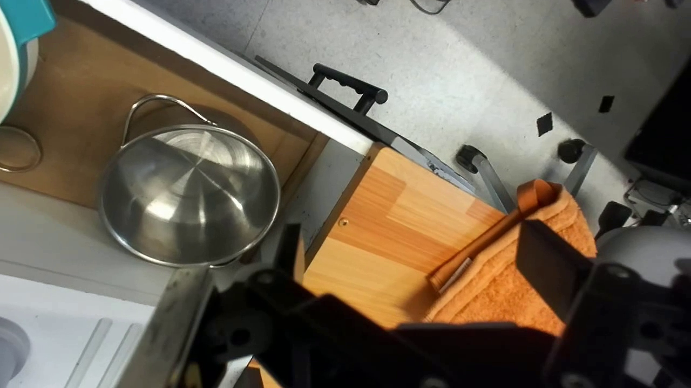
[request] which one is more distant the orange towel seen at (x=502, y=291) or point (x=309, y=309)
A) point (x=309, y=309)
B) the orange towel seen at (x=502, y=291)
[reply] B
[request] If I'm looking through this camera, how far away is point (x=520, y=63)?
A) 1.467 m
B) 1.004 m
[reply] B
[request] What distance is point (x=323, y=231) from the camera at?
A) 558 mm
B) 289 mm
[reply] B
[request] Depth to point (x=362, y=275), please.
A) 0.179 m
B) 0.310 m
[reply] B
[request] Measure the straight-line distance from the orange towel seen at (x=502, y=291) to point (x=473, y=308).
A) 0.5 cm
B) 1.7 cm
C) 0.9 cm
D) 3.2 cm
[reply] D
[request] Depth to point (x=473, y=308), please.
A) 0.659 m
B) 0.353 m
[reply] B
